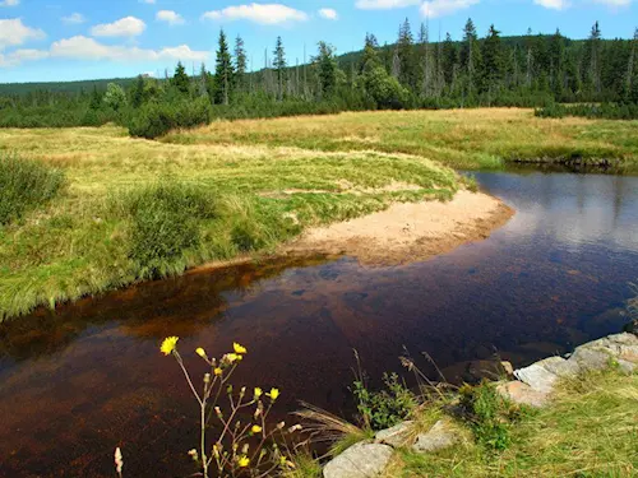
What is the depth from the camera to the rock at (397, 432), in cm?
475.4
